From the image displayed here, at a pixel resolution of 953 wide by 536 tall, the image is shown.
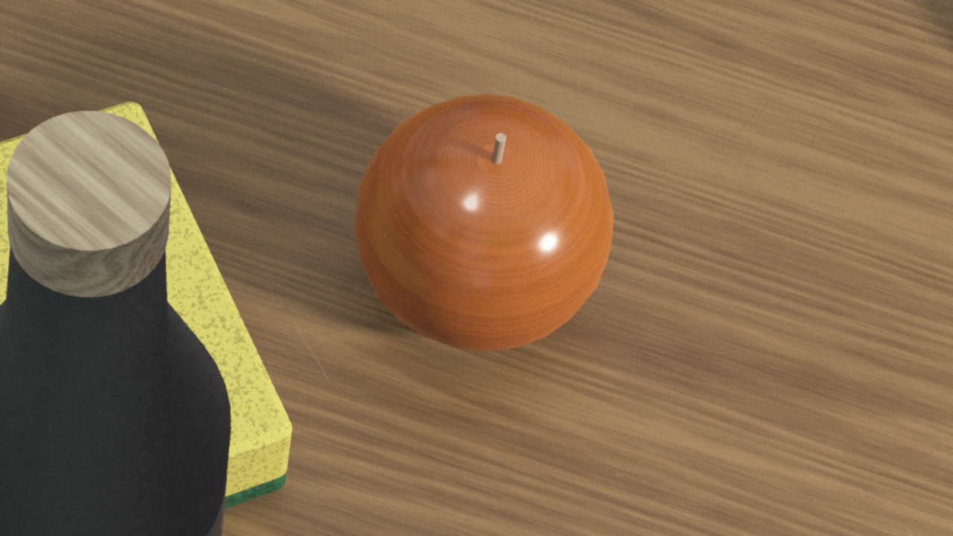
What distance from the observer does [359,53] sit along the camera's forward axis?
958 millimetres

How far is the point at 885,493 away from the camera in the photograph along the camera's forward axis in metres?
0.907

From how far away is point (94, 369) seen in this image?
0.690 metres

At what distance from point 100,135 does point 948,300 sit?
335 mm

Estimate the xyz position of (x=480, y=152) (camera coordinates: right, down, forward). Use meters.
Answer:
(0.001, -0.028, 0.875)

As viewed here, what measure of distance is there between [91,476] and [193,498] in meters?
0.027

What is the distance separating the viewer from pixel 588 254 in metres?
0.883

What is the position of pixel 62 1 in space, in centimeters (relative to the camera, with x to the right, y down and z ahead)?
(-11.0, -7.1, 95.6)

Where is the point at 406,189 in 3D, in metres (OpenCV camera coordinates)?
(-0.017, -0.019, 0.876)

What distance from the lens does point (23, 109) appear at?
0.938 meters

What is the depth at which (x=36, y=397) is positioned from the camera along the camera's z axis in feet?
2.299

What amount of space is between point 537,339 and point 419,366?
1.31 inches

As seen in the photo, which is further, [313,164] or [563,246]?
[313,164]

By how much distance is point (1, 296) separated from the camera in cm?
87.5

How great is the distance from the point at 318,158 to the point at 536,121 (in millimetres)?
78

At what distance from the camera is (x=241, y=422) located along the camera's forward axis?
864 millimetres

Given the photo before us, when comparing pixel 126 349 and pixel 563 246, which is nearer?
pixel 126 349

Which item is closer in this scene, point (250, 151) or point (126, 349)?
point (126, 349)

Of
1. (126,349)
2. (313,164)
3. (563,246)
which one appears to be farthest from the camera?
(313,164)

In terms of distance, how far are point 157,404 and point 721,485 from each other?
23.2cm

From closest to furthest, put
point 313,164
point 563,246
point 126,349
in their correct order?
point 126,349 < point 563,246 < point 313,164

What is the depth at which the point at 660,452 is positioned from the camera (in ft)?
2.973

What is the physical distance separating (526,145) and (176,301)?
0.306 feet
